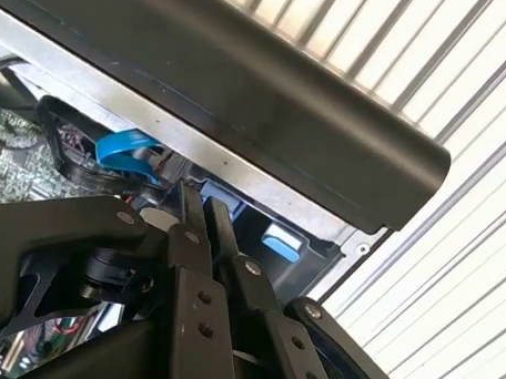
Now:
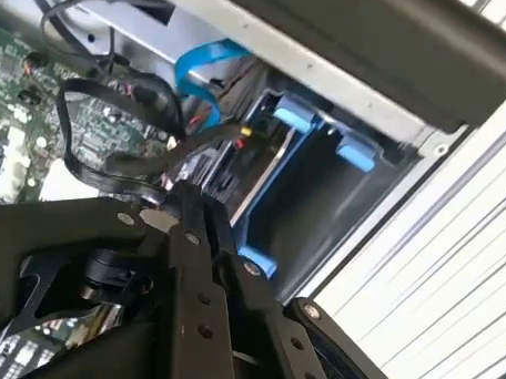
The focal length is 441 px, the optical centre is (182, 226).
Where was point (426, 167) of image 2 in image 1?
[350, 264]
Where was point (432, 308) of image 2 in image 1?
[387, 359]
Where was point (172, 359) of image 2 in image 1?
on the gripper
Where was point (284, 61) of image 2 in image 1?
[200, 157]
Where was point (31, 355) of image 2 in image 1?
out of view
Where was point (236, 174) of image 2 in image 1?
hidden
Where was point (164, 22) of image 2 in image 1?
hidden
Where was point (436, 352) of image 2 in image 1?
out of view
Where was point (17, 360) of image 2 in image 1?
out of view
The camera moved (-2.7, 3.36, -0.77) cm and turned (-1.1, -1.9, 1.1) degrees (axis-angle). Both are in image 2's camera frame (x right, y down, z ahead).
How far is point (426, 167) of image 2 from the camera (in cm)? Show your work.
Same point in image 1: (350, 264)
Lens distortion: small
Without the rotation = (350, 264) rotated by (1.1, 1.9, -1.1) degrees = (367, 253)
Parallax in y = 253 - 167 = 86 px
Pixels from centre = 253 - 226 = 27 px
Depth = (focal length * move down - pixels from centre * move ahead) / parallax = (441 * 3.36 - 27 * (-0.77)) / 86 = (1481.76 - (-20.79)) / 86 = 1502.55 / 86 = 17.5 cm
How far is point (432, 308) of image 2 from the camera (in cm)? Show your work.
Same point in image 1: (387, 359)
Lens distortion: small
Without the rotation = (387, 359) rotated by (1.1, 1.9, -1.1) degrees = (406, 348)
Parallax in y = 348 - 308 = 40 px
Pixels from centre = 348 - 226 = 122 px
Depth = (focal length * move down - pixels from centre * move ahead) / parallax = (441 * 3.36 - 122 * (-0.77)) / 40 = (1481.76 - (-93.94)) / 40 = 1575.7 / 40 = 39.4 cm
